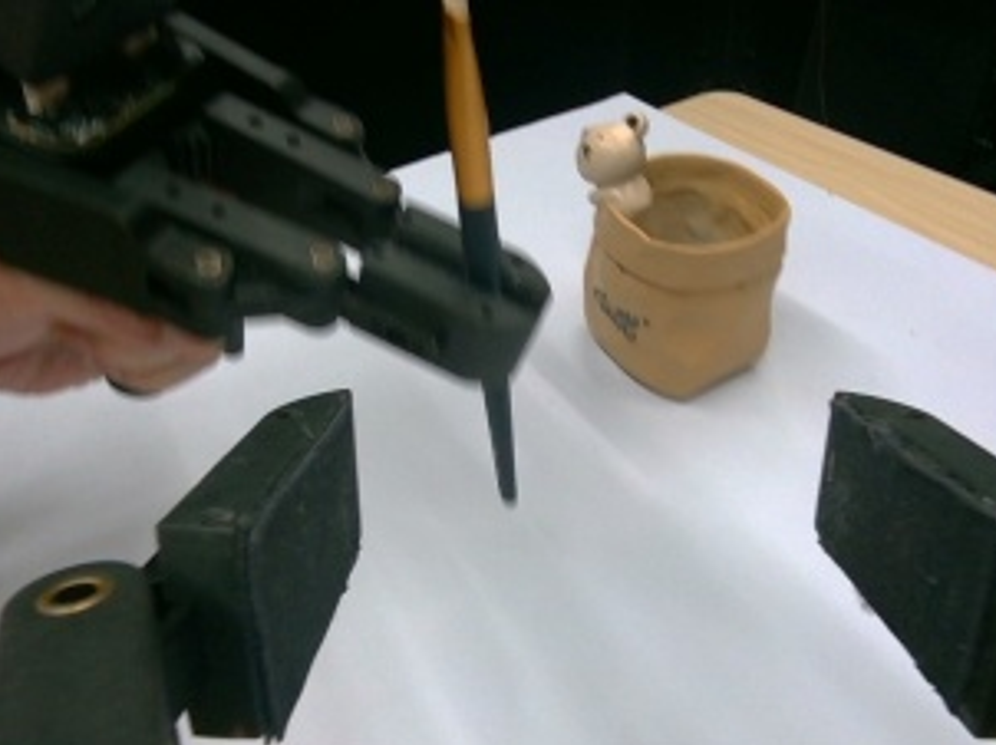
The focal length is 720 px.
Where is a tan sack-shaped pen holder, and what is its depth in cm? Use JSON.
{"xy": [684, 265], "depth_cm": 25.7}
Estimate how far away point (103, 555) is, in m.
0.274
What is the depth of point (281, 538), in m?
0.071
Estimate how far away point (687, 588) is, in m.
0.242
